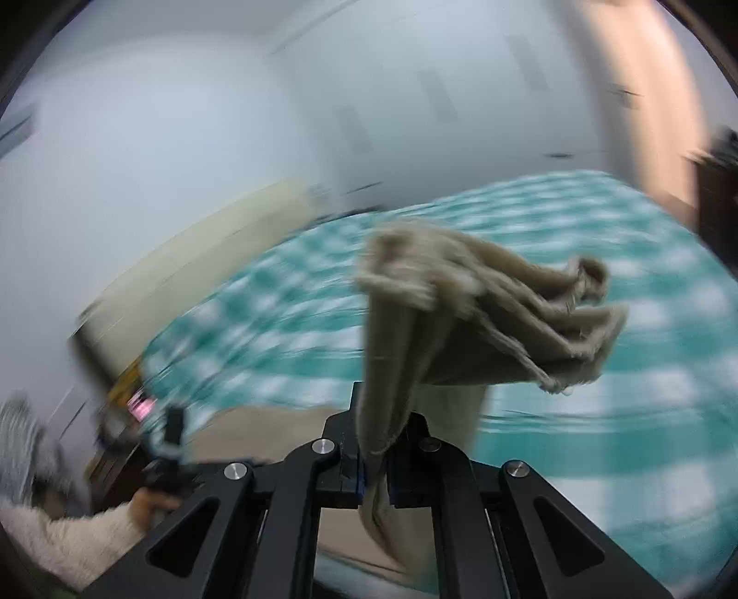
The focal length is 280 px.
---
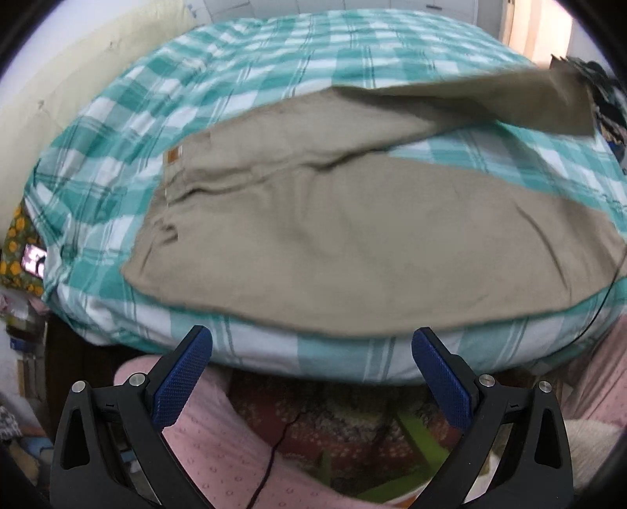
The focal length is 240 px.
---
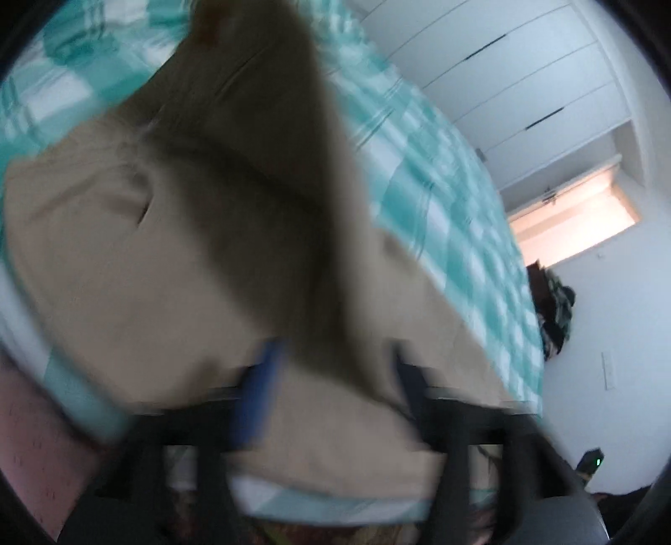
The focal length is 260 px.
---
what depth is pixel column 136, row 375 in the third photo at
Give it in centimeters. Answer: It's 10.0 centimeters away.
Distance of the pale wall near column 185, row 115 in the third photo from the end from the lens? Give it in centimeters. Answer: 116.6 centimeters, roughly.
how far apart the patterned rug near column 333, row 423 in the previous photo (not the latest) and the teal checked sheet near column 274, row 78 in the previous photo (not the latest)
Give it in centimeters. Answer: 94.0 centimeters
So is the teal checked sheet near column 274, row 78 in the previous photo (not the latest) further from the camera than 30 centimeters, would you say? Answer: yep
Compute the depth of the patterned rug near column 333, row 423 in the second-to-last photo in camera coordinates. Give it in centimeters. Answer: The camera is 57.2 centimeters from the patterned rug near column 333, row 423 in the second-to-last photo.
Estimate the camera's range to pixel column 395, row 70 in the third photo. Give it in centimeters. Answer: About 96.6 centimeters from the camera.
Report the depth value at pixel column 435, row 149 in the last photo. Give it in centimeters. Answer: I'd estimate 71.9 centimeters.
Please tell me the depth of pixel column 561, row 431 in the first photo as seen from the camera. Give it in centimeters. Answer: It's roughly 29.4 centimeters from the lens.
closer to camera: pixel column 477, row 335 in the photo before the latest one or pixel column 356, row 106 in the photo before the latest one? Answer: Pixel column 477, row 335 in the photo before the latest one is in front.
